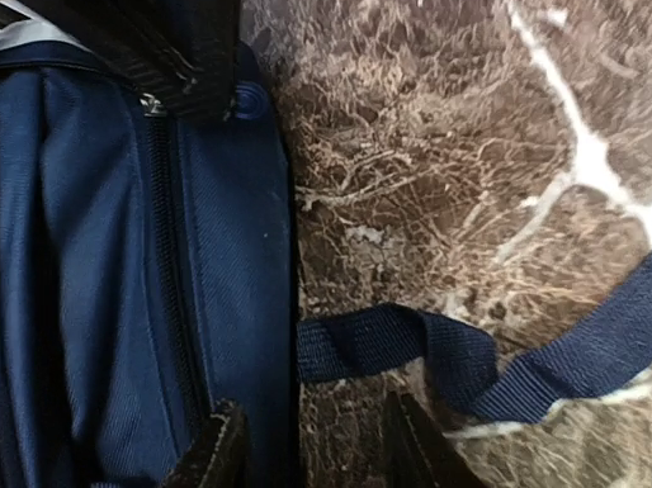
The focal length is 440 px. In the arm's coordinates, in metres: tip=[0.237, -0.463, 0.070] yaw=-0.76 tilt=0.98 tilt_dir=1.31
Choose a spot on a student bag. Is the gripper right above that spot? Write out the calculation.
Student bag: pixel (78, 260)
Where the gripper would land: (407, 395)
Error right in the picture ~ -0.063 m
Error up in the picture ~ 0.039 m
Picture right, in the arm's axes = (cos(yaw), sin(yaw)) = (cos(-0.76), sin(-0.76)) = (0.725, -0.689)
Picture up, in the arm's axes = (-sin(yaw), cos(yaw)) = (0.689, 0.725)
Move = error right * picture right + error up * picture up = -0.063 * (0.725, -0.689) + 0.039 * (0.689, 0.725) = (-0.019, 0.072) m
Goal = tip + move = (0.237, -0.463) + (-0.019, 0.072) = (0.218, -0.391) m
Length of the move = sqrt((-0.019)**2 + 0.072**2) = 0.074 m
Lined up (within 0.02 m)? 0.074 >= 0.02, so no
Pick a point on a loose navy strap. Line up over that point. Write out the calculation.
Loose navy strap: pixel (464, 365)
Where the gripper would land: (407, 395)
Error right in the picture ~ 0.022 m
Error up in the picture ~ 0.009 m
Picture right, in the arm's axes = (cos(yaw), sin(yaw)) = (cos(-0.76), sin(-0.76)) = (0.725, -0.689)
Picture up, in the arm's axes = (-sin(yaw), cos(yaw)) = (0.689, 0.725)
Move = error right * picture right + error up * picture up = 0.022 * (0.725, -0.689) + 0.009 * (0.689, 0.725) = (0.022, -0.009) m
Goal = tip + move = (0.237, -0.463) + (0.022, -0.009) = (0.259, -0.472) m
Length of the move = sqrt(0.022**2 + (-0.009)**2) = 0.024 m
Lined up already (within 0.02 m)? 0.024 >= 0.02, so no
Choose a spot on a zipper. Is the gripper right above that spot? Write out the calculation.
Zipper: pixel (160, 260)
Where the gripper would land: (407, 395)
Error right in the picture ~ -0.051 m
Error up in the picture ~ 0.043 m
Picture right, in the arm's axes = (cos(yaw), sin(yaw)) = (cos(-0.76), sin(-0.76)) = (0.725, -0.689)
Picture up, in the arm's axes = (-sin(yaw), cos(yaw)) = (0.689, 0.725)
Move = error right * picture right + error up * picture up = -0.051 * (0.725, -0.689) + 0.043 * (0.689, 0.725) = (-0.007, 0.066) m
Goal = tip + move = (0.237, -0.463) + (-0.007, 0.066) = (0.230, -0.397) m
Length of the move = sqrt((-0.007)**2 + 0.066**2) = 0.066 m
Lined up (within 0.02 m)? 0.066 >= 0.02, so no
